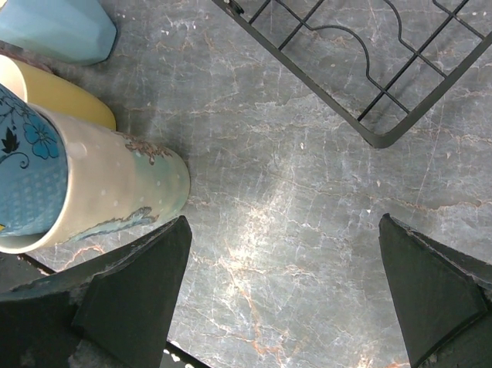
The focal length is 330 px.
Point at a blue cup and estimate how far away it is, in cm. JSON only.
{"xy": [15, 166], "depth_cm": 15.6}
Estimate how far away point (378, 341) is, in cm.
27.1
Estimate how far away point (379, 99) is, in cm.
27.6
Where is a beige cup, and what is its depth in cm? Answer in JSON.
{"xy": [128, 175], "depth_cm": 23.9}
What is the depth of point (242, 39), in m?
0.314
